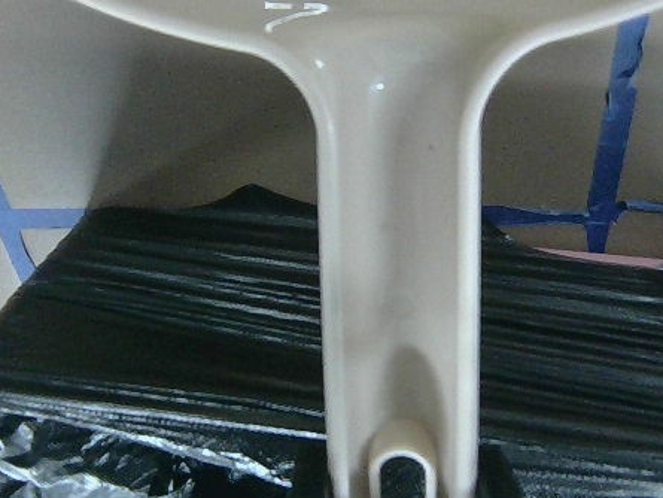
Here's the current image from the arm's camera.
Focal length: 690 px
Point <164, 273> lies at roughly 22.8 cm from the camera.
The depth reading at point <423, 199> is 12.3 cm.
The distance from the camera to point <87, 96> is 24.7 cm.
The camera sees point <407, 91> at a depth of 12.0 cm.
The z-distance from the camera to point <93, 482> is 22.4 cm.
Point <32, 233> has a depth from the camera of 28.8 cm.
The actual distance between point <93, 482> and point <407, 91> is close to 17.1 cm.
